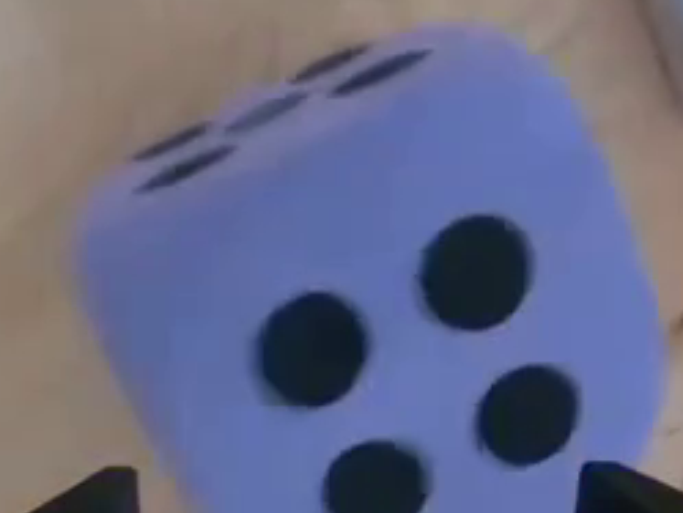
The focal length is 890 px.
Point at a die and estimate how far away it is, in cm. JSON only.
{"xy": [377, 316], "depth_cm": 12.0}
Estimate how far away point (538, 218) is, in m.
0.118
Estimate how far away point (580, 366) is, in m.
0.127
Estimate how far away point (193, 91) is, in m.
0.183
